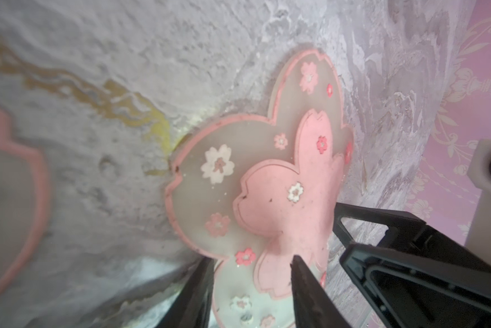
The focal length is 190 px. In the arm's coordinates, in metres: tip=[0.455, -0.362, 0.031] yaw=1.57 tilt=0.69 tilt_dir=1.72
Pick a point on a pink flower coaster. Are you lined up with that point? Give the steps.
Pink flower coaster: pixel (251, 192)
Going straight down, the gripper lands at: (242, 257)
Offset right in the image ≈ 0.007 m
Offset up in the image ≈ 0.033 m
Image right, in the arm's axes = (cos(yaw), sin(yaw)) = (cos(1.57), sin(1.57)) = (0.001, 1.000)
Image up, in the arm's axes = (-sin(yaw), cos(yaw)) = (-1.000, 0.001)
Move = offset right × image right + offset up × image up = 0.007 × (0.001, 1.000) + 0.033 × (-1.000, 0.001) = (-0.033, 0.007) m
New position = tip + move = (0.455, -0.362) + (-0.033, 0.007) = (0.422, -0.355) m
Distance to move = √((-0.033)² + 0.007²) = 0.034 m
Lined up (within 0.02 m)? 0.034 ≥ 0.02, so no
